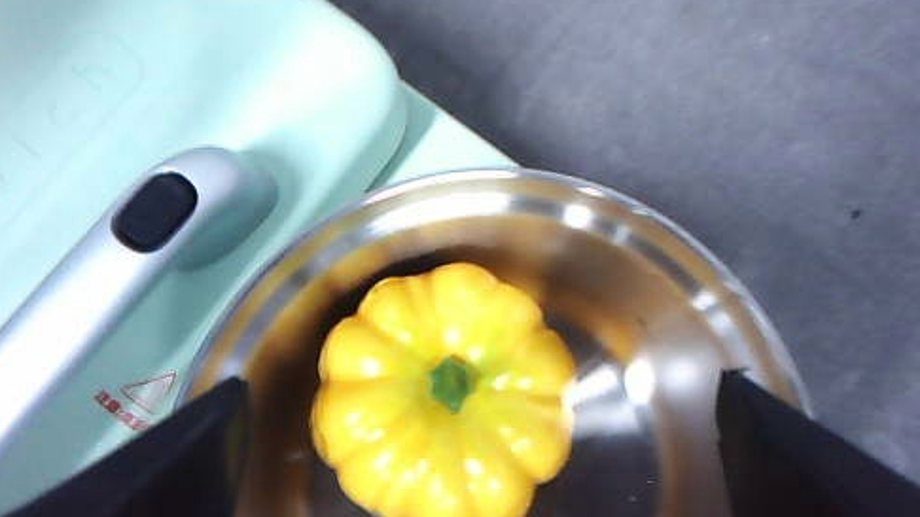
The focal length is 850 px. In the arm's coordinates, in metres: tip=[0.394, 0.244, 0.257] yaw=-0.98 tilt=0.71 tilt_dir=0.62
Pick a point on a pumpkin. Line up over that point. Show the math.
Pumpkin: at (443, 396)
Where the gripper would land: (490, 451)
Gap right in the picture ≈ -0.014 m
Gap up in the picture ≈ 0.014 m
Picture right, in the arm's axes = (cos(yaw), sin(yaw)) = (cos(-0.98), sin(-0.98)) = (0.557, -0.830)
Picture up, in the arm's axes = (-sin(yaw), cos(yaw)) = (0.830, 0.557)
Move = gap right × picture right + gap up × picture up = -0.014 × (0.557, -0.830) + 0.014 × (0.830, 0.557) = (0.004, 0.019) m
Target = tip + move = (0.394, 0.244) + (0.004, 0.019) = (0.398, 0.263) m
Distance to move = √(0.004² + 0.019²) = 0.019 m
Lined up before the move (within 0.02 m)? 0.019 < 0.02, so yes
